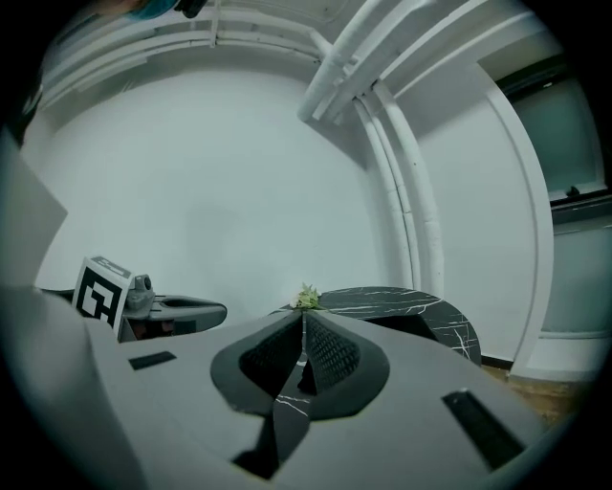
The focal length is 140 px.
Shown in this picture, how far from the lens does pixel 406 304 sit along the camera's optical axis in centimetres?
46.9

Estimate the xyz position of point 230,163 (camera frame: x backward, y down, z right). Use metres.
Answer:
(-0.691, -0.447, -0.417)

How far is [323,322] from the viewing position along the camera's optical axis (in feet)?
0.300

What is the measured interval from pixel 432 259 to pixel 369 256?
460mm

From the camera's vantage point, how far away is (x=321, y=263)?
866mm

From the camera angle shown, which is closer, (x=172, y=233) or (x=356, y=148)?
(x=172, y=233)

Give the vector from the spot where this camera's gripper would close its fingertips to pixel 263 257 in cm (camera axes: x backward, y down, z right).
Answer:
(-63.0, 2.2, -21.5)

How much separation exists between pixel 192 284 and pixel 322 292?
2.322 ft

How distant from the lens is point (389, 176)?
0.729m

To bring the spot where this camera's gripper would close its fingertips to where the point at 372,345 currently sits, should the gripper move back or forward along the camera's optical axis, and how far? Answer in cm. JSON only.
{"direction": "back", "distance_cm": 4.7}

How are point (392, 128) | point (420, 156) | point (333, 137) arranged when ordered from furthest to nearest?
point (333, 137) → point (392, 128) → point (420, 156)

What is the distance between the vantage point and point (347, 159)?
3.369ft

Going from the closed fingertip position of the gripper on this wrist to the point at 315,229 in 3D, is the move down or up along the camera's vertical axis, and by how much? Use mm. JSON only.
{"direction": "up", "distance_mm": 139}

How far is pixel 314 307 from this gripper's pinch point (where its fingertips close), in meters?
0.611

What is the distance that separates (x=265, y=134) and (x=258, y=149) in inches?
5.45

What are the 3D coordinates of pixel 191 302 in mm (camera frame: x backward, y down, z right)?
(-182, 93, -179)

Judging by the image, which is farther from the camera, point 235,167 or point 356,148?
point 356,148

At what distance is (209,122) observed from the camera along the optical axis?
24.95 inches

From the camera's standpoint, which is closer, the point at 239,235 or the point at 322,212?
the point at 239,235

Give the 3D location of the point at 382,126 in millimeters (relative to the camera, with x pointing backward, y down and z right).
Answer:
(-678, -711, 463)

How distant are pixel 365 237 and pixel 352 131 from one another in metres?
0.968

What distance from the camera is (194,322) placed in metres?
0.138

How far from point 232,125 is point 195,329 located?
1056 mm

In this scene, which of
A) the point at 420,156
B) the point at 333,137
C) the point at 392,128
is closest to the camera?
the point at 420,156

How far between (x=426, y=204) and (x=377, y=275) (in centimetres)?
64.0

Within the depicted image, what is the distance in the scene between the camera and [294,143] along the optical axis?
858 millimetres

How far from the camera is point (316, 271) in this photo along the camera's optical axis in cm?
84.6
